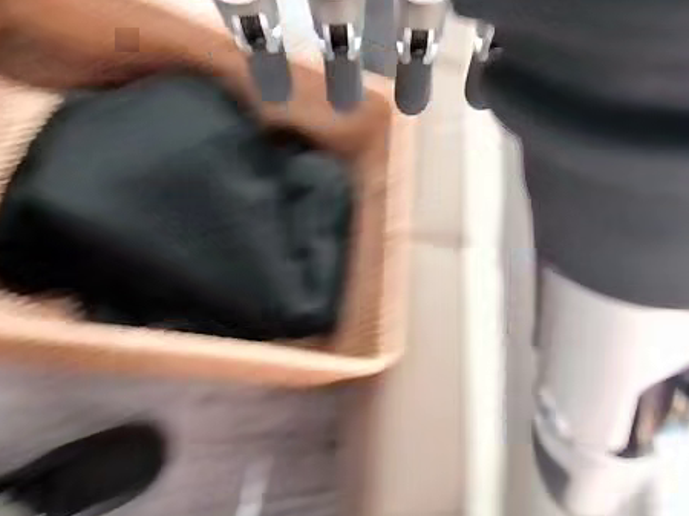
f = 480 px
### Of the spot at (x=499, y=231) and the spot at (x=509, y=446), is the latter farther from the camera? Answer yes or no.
no

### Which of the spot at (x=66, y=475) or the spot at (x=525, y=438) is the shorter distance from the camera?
Looks like the spot at (x=525, y=438).

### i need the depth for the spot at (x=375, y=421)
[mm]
About 433 mm.

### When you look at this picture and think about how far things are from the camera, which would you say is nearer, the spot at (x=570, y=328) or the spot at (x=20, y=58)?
Closer: the spot at (x=570, y=328)

